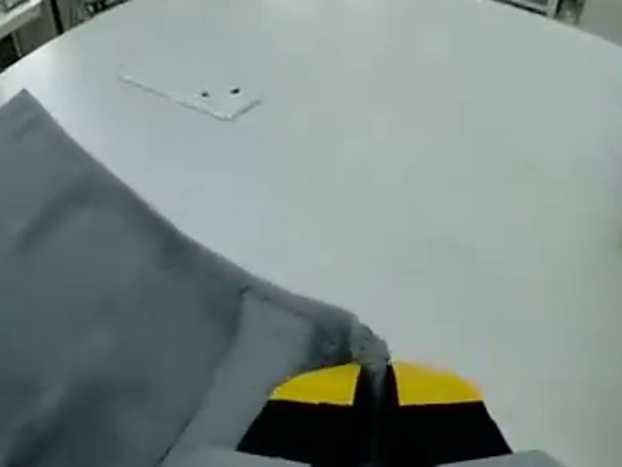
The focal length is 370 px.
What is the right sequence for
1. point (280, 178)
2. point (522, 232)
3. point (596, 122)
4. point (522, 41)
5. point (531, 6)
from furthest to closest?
point (531, 6), point (522, 41), point (596, 122), point (280, 178), point (522, 232)

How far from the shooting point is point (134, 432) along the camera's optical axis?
0.502 ft

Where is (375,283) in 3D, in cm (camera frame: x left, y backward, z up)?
(-3.7, -21.3, -2.9)

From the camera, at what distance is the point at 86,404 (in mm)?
157

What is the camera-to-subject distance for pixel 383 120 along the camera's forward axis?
12.36 inches

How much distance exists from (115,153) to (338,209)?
0.224m

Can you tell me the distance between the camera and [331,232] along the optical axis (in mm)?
239

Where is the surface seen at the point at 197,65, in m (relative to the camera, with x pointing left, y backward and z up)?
(0.148, -0.419, 0.204)

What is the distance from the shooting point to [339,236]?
9.32 inches

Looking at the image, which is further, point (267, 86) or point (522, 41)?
point (522, 41)

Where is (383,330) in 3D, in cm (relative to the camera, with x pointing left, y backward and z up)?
(-3.8, -19.3, -5.3)

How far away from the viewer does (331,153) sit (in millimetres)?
288

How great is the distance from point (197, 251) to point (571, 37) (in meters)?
0.677

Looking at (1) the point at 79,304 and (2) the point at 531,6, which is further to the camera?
(2) the point at 531,6

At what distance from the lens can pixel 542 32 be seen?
0.475 meters

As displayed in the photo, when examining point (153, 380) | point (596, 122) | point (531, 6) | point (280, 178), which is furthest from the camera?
point (531, 6)

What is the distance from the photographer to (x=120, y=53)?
0.494m

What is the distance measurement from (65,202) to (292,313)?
0.706 feet

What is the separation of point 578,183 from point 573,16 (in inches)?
85.44

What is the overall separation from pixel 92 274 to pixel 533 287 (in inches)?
11.08

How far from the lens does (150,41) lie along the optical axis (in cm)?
50.8

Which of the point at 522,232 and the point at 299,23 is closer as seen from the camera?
the point at 522,232

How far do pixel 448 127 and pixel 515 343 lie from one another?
0.658 feet
